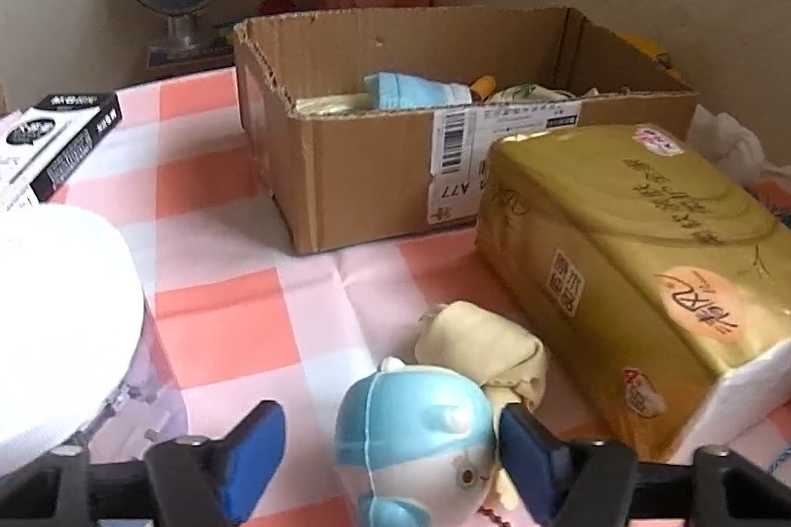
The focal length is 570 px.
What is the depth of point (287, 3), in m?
1.086
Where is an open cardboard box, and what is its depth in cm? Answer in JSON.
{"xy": [370, 163], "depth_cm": 22.6}
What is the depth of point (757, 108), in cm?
35.8
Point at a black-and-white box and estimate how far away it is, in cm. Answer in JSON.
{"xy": [33, 156], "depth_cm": 28.2}
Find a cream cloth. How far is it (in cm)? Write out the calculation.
Position in the image: (484, 350)
Edges: (432, 308), (538, 404)
Span in the image = sqrt((538 - 432)^2 + (404 - 308)^2) = 143 px
Actual span: about 4.9 cm
Depth = focal length * actual span / span in the image = 570 * 4.9 / 143 = 19.5 cm
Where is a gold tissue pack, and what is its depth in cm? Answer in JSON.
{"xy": [651, 271], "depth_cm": 16.1}
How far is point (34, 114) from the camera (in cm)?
32.1
